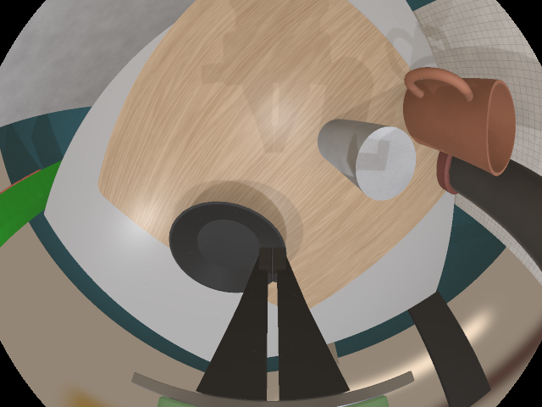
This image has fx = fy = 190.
Please estimate how far the point at column 214, row 328 lies from the plate @ column 221, row 243. Measure in m. Just the number.
0.268

Estimate depth: the plate @ column 221, row 243. Measure in m. Just the number.
0.225

How far back from the lens is the mug @ column 450, row 122? Measure in m. Just the number.
0.096

